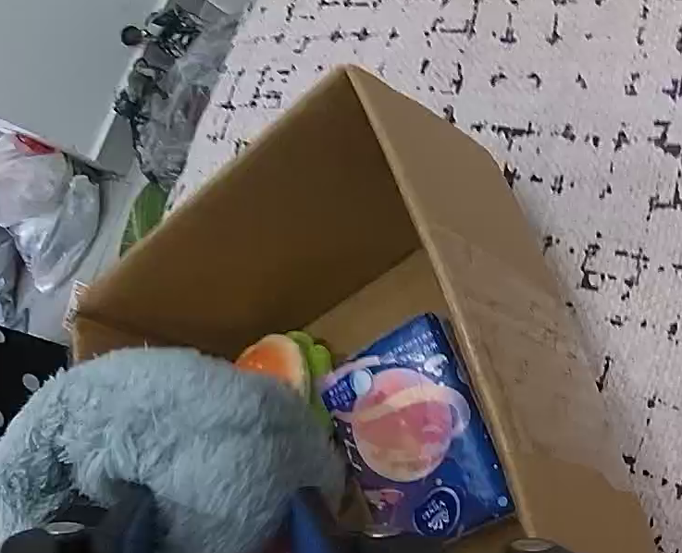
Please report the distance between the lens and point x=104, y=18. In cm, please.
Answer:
121.2 cm
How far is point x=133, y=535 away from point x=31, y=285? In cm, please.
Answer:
147.0 cm
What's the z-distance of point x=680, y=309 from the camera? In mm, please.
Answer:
203 mm
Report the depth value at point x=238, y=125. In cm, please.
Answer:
36.0 cm
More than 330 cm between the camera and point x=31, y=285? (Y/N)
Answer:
N
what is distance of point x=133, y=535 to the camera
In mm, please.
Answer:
100 mm
